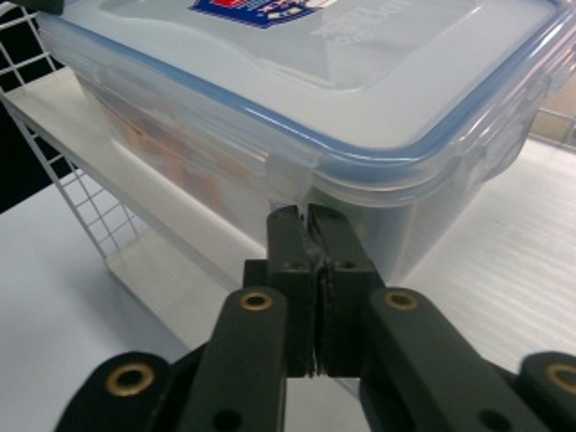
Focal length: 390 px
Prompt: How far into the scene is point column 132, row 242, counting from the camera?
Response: About 41.4 cm.

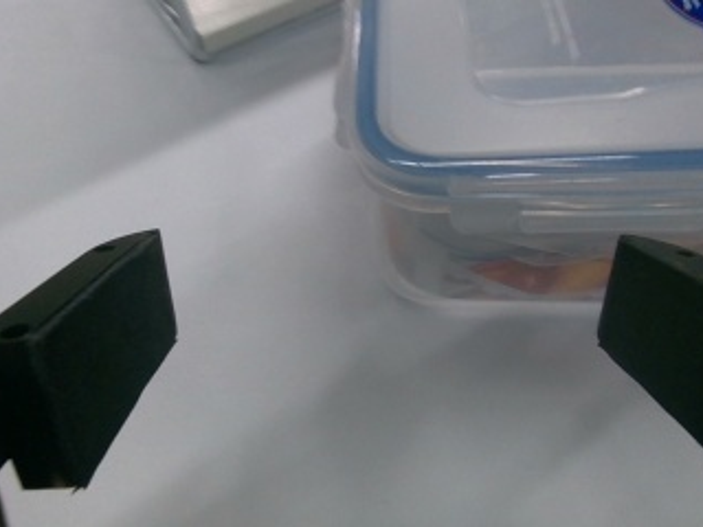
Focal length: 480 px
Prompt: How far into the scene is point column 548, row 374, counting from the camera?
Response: About 13.8 cm.

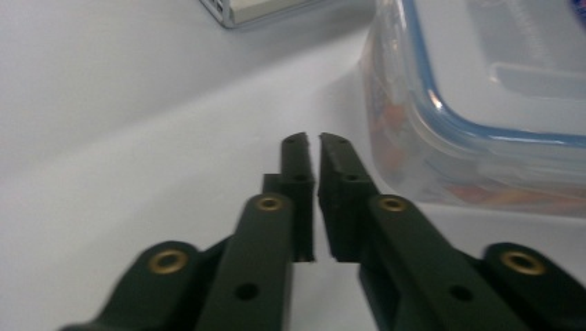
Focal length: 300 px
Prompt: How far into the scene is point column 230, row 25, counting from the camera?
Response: About 19.8 cm.

